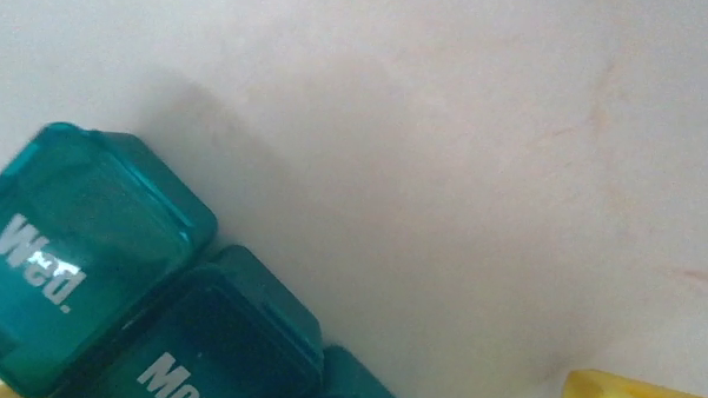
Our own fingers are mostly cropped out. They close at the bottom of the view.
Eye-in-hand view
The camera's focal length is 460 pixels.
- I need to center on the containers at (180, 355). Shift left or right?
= left
